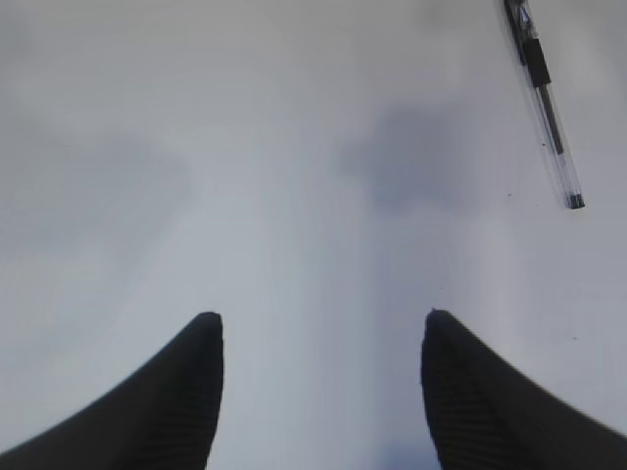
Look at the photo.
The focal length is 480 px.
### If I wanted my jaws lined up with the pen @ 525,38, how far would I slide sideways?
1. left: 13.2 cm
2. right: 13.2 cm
2

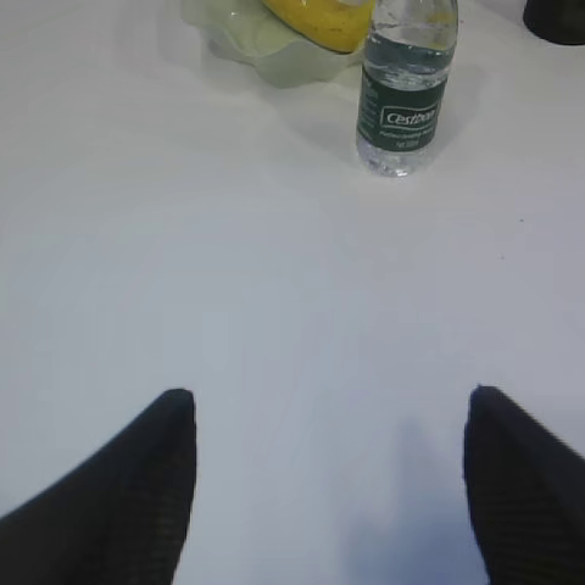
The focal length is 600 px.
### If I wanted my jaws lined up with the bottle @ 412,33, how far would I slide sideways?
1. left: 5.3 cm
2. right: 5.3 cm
2

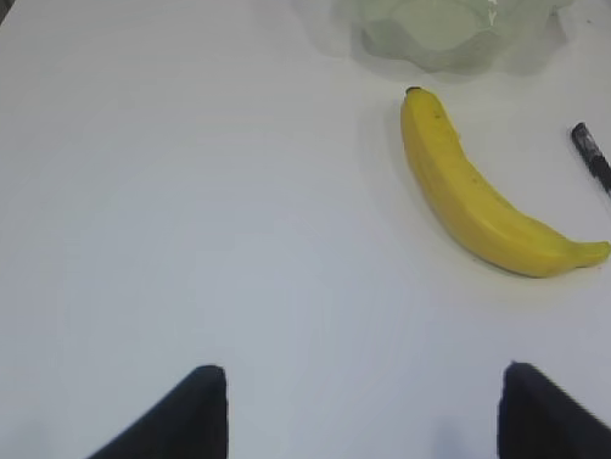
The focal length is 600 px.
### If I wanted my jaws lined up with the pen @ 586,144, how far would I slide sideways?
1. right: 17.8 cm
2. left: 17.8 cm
1

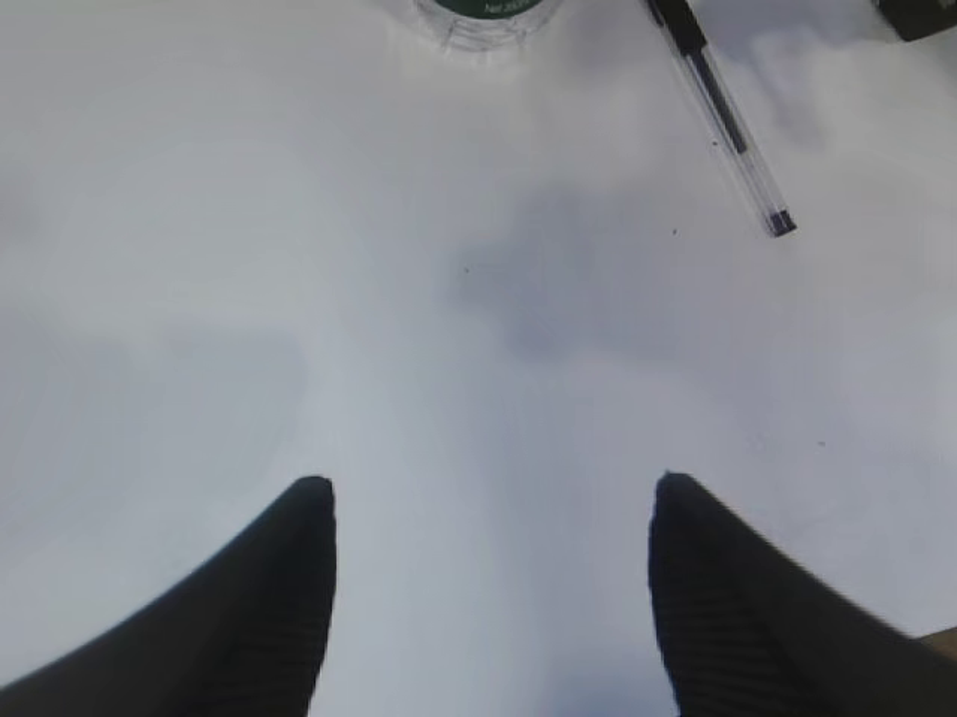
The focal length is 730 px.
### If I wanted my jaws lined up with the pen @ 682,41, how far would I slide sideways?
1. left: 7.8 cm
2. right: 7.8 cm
2

